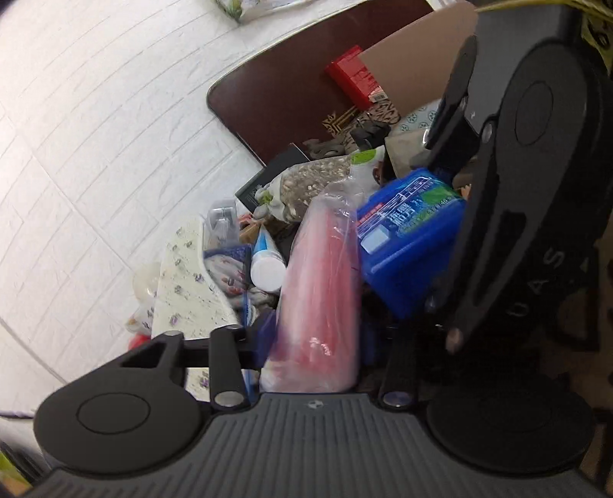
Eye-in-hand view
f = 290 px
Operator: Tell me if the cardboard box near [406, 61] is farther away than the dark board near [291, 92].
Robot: no
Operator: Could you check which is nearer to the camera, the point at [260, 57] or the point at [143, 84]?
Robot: point at [143, 84]
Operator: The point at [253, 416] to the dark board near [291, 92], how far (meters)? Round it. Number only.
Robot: 0.66
